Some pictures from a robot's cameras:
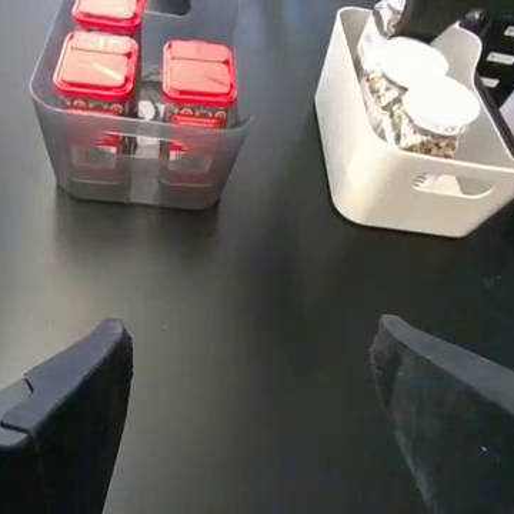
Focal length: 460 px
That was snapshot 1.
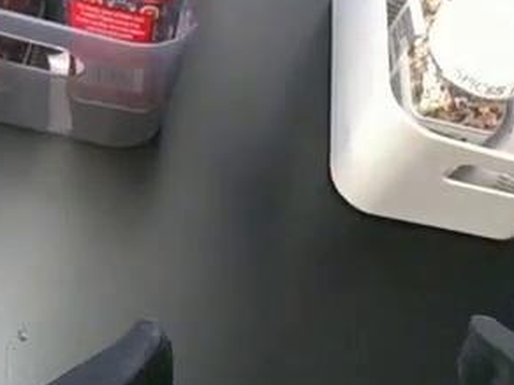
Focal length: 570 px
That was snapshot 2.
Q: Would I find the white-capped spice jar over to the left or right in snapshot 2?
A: right
